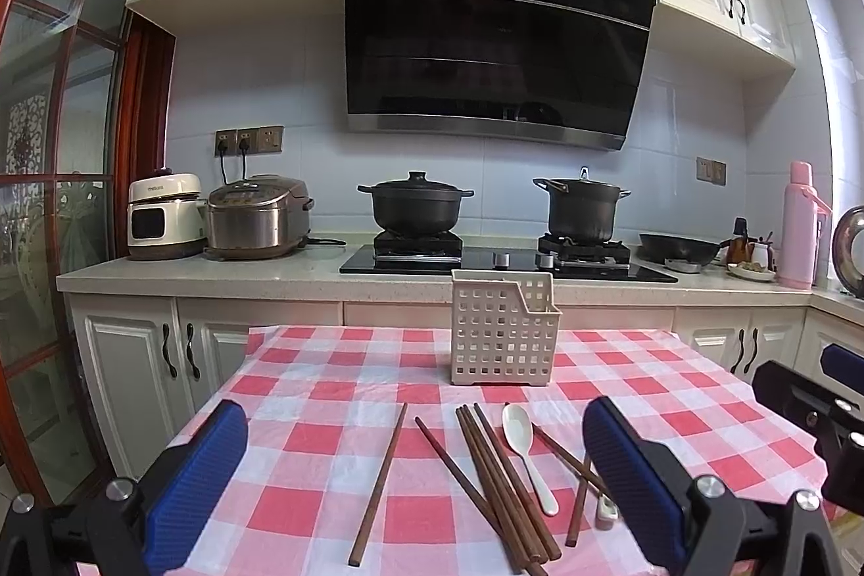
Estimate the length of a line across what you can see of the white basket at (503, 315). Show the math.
Physical size: about 14.3 cm
Edges: (451, 327), (557, 329)
Size in pixels = sqrt((557 - 451)^2 + (329 - 327)^2) = 106 px
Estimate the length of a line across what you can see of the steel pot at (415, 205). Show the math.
Physical size: about 26.3 cm
Edges: (374, 216), (471, 190)
Size in pixels = sqrt((471 - 374)^2 + (216 - 190)^2) = 100 px
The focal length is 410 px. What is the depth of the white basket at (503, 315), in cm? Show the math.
Depth = focal length * physical size / size in pixels = 410 * 14.3 / 106 = 55.3 cm
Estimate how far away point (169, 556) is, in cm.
6.1
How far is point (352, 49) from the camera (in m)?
1.002
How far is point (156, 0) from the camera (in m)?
0.840
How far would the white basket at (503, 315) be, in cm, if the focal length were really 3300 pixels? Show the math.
Depth = focal length * physical size / size in pixels = 3300 * 14.3 / 106 = 445.2 cm
